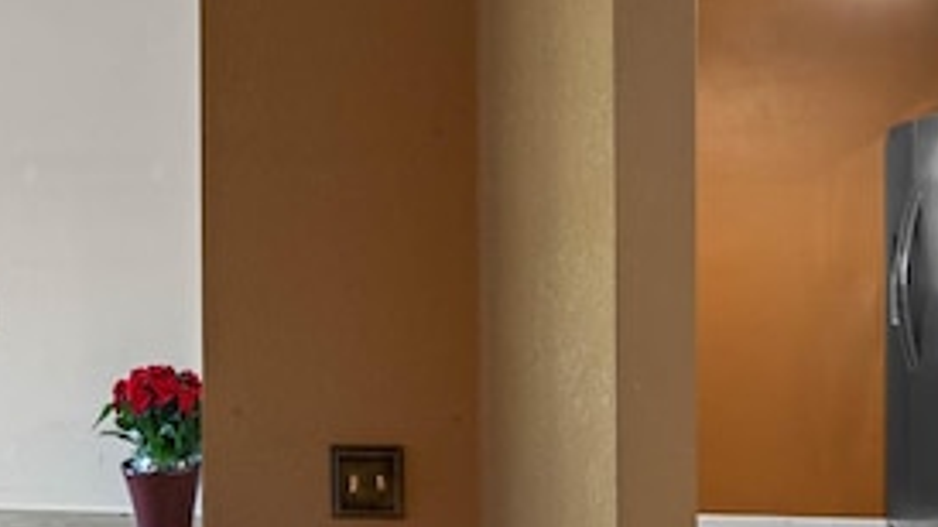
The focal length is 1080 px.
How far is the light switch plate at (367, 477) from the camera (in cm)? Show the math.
Edges: (330, 481), (405, 481)
True span ≈ 11.4 cm
Span in pixels = 405 - 330 = 75 px
Distance from the camera = focal length × true span / span in pixels = 1080 × 11.4 / 75 = 164.2 cm
